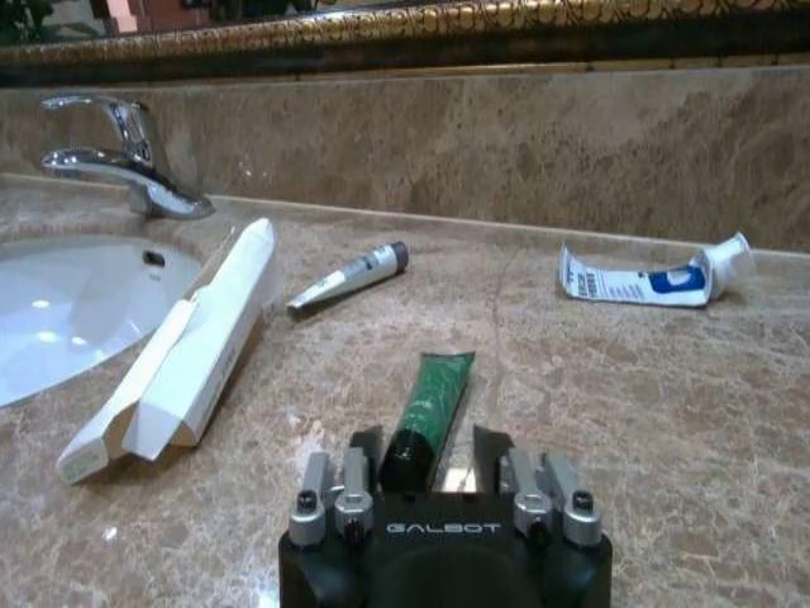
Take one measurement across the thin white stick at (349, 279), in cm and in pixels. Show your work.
Actual size: about 11.6 cm
Edge pixels: (292, 308), (406, 251)
Size in the image = sqrt((406 - 292)^2 + (308 - 251)^2) = 127 px
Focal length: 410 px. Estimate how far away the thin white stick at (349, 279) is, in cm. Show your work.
Distance = focal length * actual size / size in the image = 410 * 11.6 / 127 = 37.4 cm
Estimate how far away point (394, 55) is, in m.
0.471
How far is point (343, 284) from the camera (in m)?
0.361
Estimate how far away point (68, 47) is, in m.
0.657
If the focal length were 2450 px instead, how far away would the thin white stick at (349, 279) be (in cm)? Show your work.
Distance = focal length * actual size / size in the image = 2450 * 11.6 / 127 = 223.8 cm
